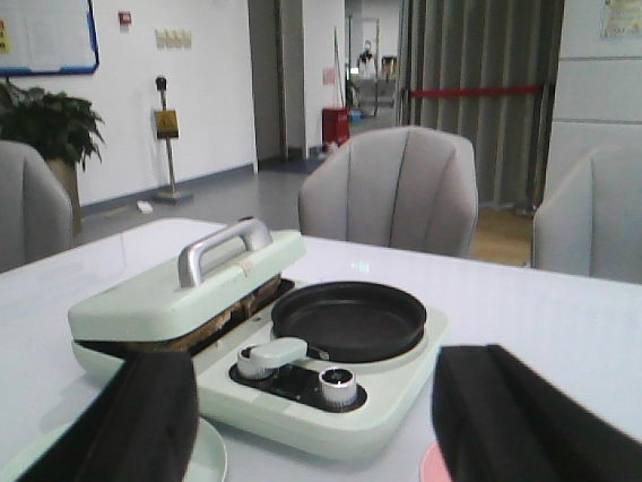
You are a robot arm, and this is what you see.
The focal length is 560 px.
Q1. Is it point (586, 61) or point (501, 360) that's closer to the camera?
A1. Out of point (586, 61) and point (501, 360), closest to the camera is point (501, 360).

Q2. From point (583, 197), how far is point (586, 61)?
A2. The straight-line distance between point (583, 197) and point (586, 61) is 2074 millimeters.

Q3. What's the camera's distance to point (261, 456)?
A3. From the viewpoint of this photo, point (261, 456) is 490 millimeters away.

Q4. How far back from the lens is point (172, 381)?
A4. Point (172, 381) lies at roughly 98 millimeters from the camera.

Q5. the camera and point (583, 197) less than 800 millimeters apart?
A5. no

